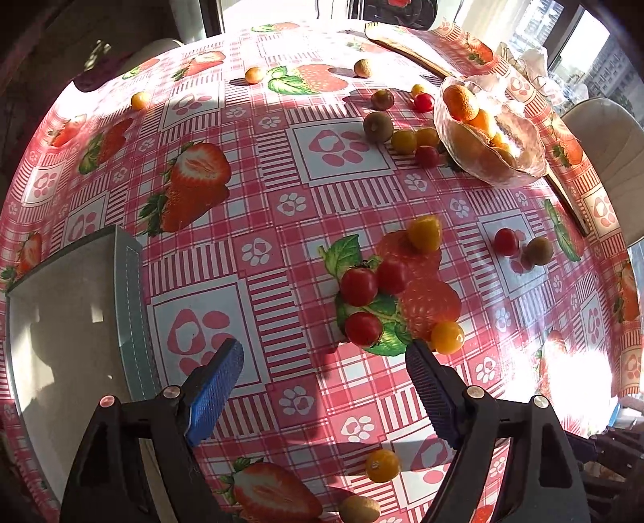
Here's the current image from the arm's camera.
is the red tomato seen at (358, 284) thinner than 10 mm across
Return JSON.
=> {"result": false}
I'd like to know the distance between the brown fruit seen at (378, 128) and the red tomato seen at (358, 284). Answer in mm. Return JSON.
=> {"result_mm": 130}
Say the depth of the red tomato seen at (358, 284). Answer in mm. Return JSON.
=> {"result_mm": 136}
